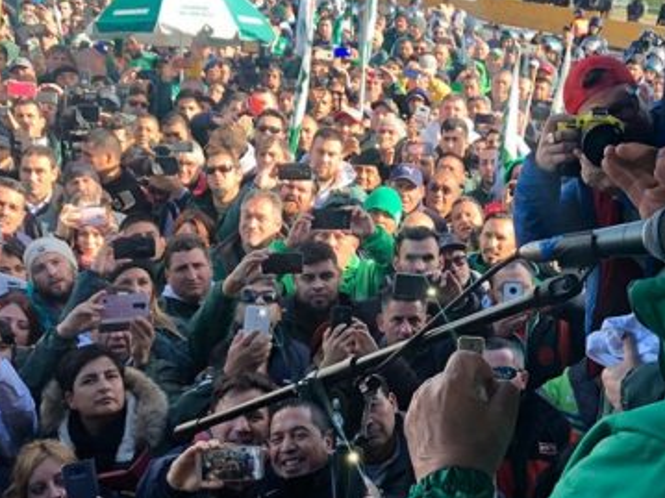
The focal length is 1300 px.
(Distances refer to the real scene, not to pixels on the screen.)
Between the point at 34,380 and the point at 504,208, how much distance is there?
302cm

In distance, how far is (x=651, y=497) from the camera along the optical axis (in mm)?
923

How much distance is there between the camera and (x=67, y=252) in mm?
5531

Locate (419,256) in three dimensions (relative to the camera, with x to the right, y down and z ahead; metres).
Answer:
(0.36, 0.03, 5.33)

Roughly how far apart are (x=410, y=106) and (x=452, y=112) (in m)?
1.56

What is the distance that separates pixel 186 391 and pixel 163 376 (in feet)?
1.12

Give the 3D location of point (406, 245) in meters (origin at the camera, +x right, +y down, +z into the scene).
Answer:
(0.31, -0.02, 5.38)

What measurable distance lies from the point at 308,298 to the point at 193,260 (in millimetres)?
593

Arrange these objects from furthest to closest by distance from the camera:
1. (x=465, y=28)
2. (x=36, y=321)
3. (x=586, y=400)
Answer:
(x=465, y=28) → (x=36, y=321) → (x=586, y=400)

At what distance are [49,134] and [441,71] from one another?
22.5 ft

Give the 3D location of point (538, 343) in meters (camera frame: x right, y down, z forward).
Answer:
(0.63, 0.29, 3.95)

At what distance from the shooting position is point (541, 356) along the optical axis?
3969 mm

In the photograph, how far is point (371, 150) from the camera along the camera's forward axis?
28.1ft

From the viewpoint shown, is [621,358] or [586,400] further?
[586,400]

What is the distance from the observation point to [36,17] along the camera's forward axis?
16165 millimetres

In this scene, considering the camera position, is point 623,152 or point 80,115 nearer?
point 623,152

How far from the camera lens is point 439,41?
692 inches

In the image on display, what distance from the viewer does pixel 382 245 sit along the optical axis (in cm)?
608

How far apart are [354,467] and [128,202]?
5.27 m

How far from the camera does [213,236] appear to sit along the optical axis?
664 centimetres

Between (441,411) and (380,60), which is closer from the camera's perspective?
(441,411)

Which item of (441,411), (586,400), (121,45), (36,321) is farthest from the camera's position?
(121,45)

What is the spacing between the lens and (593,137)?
6.48 ft
